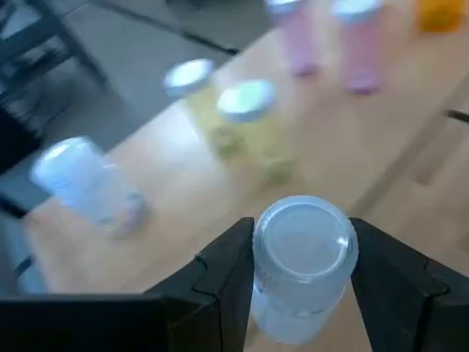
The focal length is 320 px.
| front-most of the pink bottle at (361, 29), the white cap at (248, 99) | white cap |
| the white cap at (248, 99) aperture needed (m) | 0.029 |
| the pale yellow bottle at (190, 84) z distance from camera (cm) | 18.3 |
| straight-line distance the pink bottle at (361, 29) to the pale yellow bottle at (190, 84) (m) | 0.114 |
